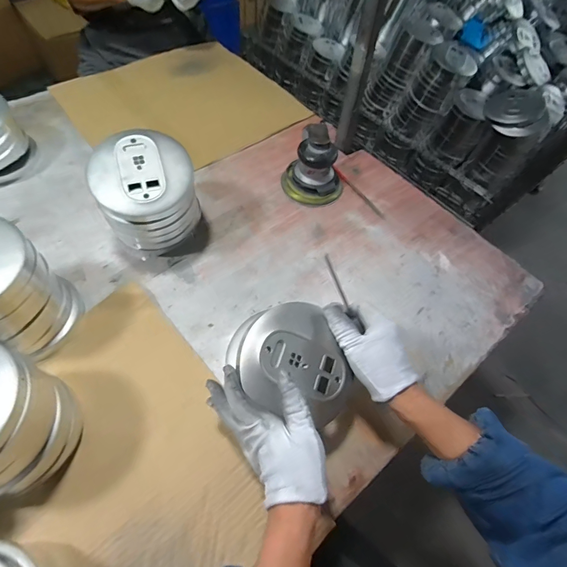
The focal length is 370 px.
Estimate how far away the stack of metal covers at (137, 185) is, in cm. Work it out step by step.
Edge pixels: (145, 129), (146, 253)
Real span: about 18.4 cm
Apparent span = sqrt((146 - 145)^2 + (253 - 129)^2) = 124 px
Distance = focal length * real span / apparent span = 370 * 18.4 / 124 = 54.9 cm
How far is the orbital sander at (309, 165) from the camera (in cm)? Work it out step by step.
Edge pixels: (312, 123), (312, 206)
Real span: about 15.1 cm
Apparent span = 206 - 123 = 83 px
Distance = focal length * real span / apparent span = 370 * 15.1 / 83 = 67.3 cm
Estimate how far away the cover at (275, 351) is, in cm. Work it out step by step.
Edge pixels: (261, 311), (320, 430)
Real span: about 14.2 cm
Apparent span = sqrt((320 - 261)^2 + (430 - 311)^2) = 133 px
Distance = focal length * real span / apparent span = 370 * 14.2 / 133 = 39.5 cm
